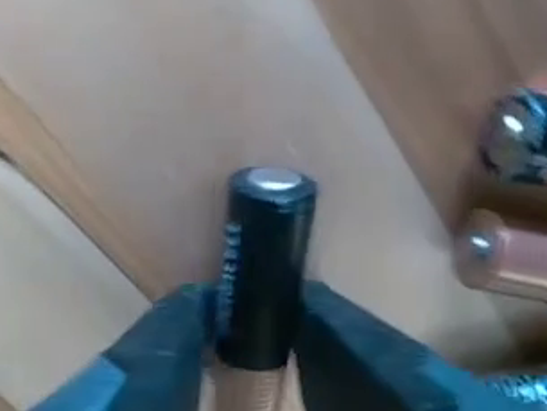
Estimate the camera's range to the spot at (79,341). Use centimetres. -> 10.6
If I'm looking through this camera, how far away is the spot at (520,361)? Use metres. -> 0.126
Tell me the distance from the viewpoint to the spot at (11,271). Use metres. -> 0.097
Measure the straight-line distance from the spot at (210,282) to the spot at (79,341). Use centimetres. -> 2.8
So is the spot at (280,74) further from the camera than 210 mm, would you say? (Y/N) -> N
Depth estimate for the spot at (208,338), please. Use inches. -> 4.0
